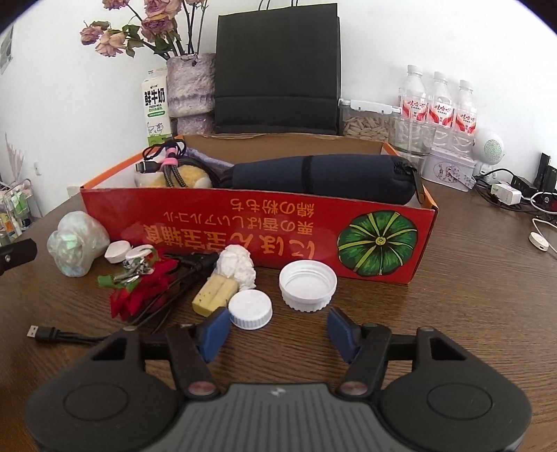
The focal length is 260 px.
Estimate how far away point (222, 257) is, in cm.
19.4
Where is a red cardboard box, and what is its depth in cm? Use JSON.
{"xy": [244, 229], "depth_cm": 19.5}
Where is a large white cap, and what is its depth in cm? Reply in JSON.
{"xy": [308, 285], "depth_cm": 18.0}
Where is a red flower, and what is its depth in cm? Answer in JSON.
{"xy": [139, 292], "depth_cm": 14.8}
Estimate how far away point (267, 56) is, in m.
0.397
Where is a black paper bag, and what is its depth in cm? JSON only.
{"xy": [279, 66], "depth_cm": 40.3}
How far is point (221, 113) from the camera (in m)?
0.485
